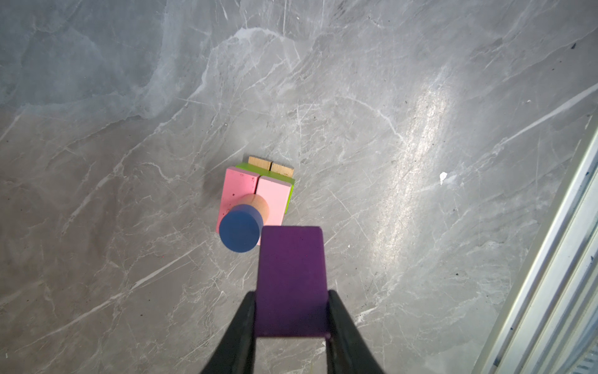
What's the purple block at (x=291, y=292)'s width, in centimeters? 2.9 cm
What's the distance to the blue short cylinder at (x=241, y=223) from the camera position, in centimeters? 14.9 cm
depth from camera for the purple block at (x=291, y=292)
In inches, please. 3.4 in
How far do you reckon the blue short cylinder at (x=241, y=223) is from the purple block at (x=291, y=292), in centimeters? 7.4 cm
